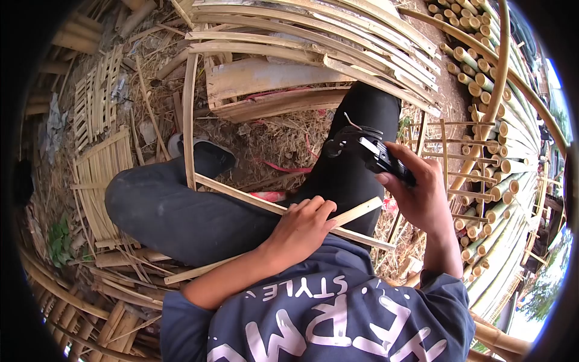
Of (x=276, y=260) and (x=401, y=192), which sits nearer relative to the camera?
(x=401, y=192)

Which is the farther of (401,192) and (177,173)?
(177,173)

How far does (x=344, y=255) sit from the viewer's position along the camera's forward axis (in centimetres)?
33.3

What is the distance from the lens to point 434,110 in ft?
0.96

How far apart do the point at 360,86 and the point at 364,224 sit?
292mm

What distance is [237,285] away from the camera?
26.1cm

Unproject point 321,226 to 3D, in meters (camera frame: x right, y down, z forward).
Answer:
(0.043, 0.063, 0.290)

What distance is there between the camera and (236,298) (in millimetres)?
238

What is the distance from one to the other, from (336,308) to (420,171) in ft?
0.62

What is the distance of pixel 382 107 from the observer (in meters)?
0.30

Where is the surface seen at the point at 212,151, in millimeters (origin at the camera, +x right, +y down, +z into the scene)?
(-281, -123, 585)

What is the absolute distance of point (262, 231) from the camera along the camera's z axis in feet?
1.32

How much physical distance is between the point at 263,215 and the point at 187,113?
0.926 ft

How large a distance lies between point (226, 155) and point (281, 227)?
0.43 m

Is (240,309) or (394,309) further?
(240,309)

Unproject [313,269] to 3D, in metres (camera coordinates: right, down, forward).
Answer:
(0.033, 0.142, 0.295)

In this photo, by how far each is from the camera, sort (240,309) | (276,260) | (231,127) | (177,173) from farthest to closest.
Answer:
(231,127)
(177,173)
(276,260)
(240,309)

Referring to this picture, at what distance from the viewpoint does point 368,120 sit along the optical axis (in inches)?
12.20

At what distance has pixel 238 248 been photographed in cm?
37.7

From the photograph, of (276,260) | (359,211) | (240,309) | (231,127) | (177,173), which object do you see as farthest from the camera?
(231,127)

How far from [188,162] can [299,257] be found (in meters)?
0.31

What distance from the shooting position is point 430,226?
185mm

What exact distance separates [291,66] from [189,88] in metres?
0.23
